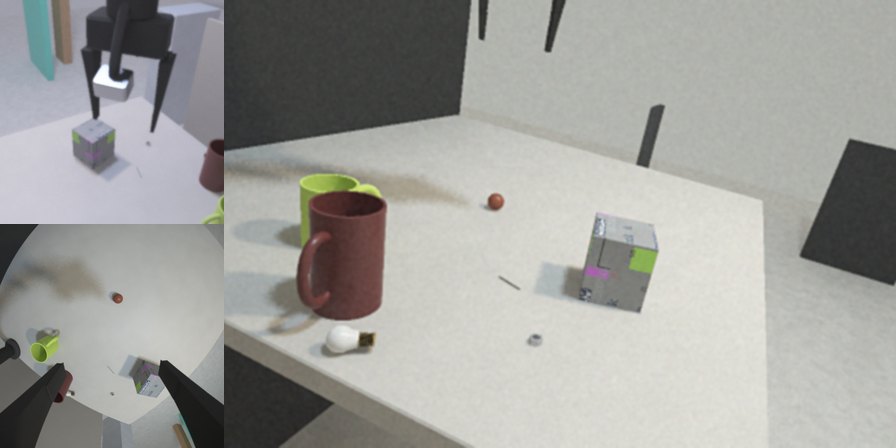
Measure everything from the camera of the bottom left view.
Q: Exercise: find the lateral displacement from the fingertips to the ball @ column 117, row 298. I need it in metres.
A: 0.019 metres to the right
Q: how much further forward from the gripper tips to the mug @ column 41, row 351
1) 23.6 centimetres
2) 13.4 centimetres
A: 1
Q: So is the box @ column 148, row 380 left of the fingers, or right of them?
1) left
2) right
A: 2
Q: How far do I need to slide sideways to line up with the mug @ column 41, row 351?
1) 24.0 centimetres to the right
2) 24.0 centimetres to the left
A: 2
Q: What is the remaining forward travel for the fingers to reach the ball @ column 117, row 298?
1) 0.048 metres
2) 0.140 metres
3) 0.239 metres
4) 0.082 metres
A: 3
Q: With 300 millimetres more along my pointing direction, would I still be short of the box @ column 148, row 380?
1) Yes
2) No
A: 2
